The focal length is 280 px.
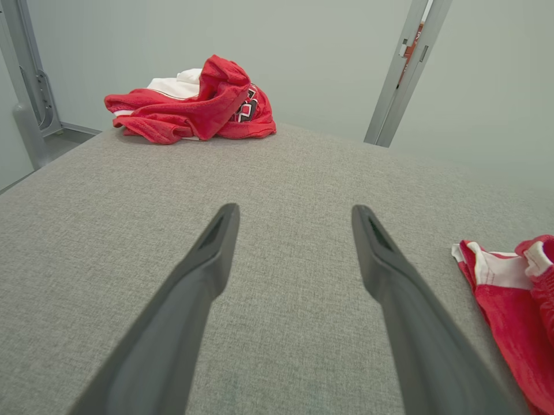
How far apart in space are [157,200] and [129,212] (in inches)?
1.02

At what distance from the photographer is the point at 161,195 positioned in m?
0.269

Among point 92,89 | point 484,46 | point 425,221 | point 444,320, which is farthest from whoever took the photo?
point 92,89

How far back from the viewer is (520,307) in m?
0.201

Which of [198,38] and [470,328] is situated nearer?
[470,328]

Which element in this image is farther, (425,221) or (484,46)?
(484,46)

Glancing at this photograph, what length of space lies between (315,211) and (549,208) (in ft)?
1.133

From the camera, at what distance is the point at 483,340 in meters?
0.197

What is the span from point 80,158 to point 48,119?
80.6 centimetres

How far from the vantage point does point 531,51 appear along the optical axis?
0.563 m

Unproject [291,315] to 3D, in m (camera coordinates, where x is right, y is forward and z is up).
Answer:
(0.010, 0.196, -0.075)

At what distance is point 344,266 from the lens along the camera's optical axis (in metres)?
0.232

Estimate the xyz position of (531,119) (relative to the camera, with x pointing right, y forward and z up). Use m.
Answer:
(0.622, 0.641, 0.215)

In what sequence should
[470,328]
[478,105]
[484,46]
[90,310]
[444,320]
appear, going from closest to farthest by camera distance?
[444,320]
[90,310]
[470,328]
[484,46]
[478,105]

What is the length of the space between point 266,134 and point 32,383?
0.333m

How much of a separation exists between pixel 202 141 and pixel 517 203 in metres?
0.424

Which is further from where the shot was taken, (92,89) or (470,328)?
(92,89)

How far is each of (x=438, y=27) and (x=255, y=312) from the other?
707mm

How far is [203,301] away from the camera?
77 millimetres

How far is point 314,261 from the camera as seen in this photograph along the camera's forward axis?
231 mm

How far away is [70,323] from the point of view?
0.175m

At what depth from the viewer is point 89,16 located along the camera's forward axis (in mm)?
711

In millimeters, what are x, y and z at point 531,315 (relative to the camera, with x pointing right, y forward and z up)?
(186, 195, -80)
